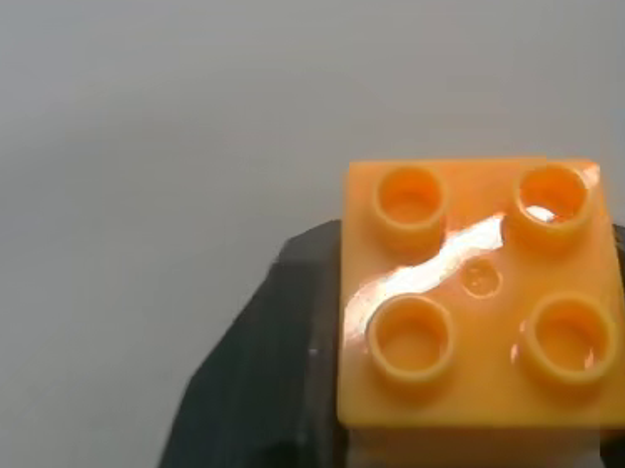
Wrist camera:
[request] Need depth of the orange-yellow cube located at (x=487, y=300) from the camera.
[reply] That's 7.4 cm.
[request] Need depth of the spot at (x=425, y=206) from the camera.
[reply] That's 8.2 cm.
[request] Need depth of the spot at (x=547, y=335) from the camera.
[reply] That's 7.1 cm.
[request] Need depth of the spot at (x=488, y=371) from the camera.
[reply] That's 7.1 cm.
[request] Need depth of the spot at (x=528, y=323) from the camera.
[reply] That's 6.9 cm.
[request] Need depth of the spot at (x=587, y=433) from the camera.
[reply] That's 7.1 cm.
